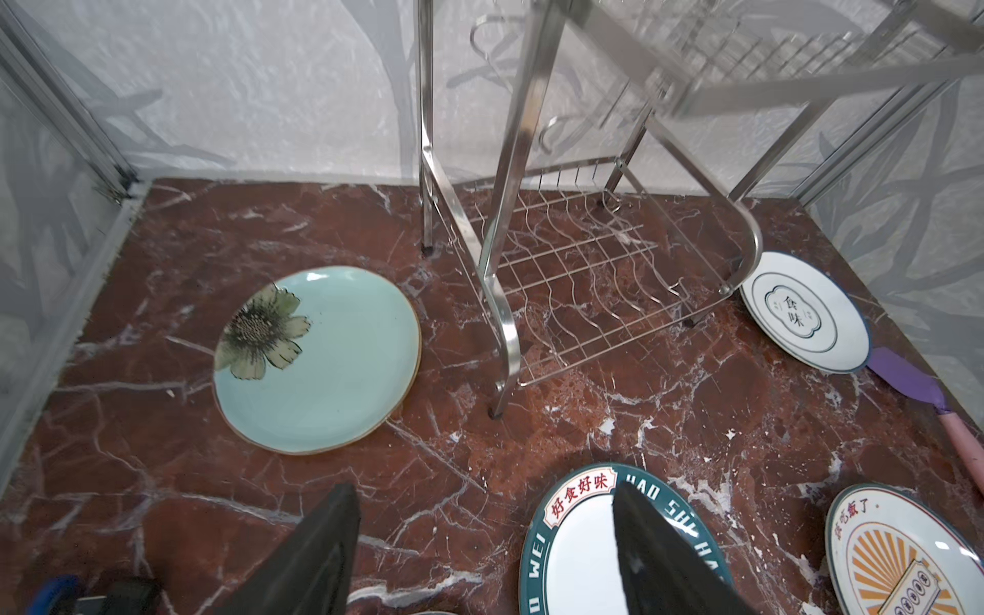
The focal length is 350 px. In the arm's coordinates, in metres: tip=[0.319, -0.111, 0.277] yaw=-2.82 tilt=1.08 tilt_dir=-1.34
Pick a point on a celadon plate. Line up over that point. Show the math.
Celadon plate: pixel (319, 344)
Where the gripper would land: (438, 545)
Error right in the image ≈ -0.142 m
Error up in the image ≈ 0.174 m
Image right, in the arm's axes = (cos(yaw), sin(yaw)) = (cos(-2.82), sin(-2.82)) = (-0.949, -0.316)
Image up, in the arm's axes = (-sin(yaw), cos(yaw)) = (0.316, -0.949)
Move = error right × image right + error up × image up = -0.142 × (-0.949, -0.316) + 0.174 × (0.316, -0.949) = (0.190, -0.120) m
Target = tip + move = (0.319, -0.111) + (0.190, -0.120) = (0.509, -0.231) m
Distance to move = √(0.190² + (-0.120)²) = 0.225 m
Lined up before the move (within 0.02 m)? 0.225 ≥ 0.02, so no
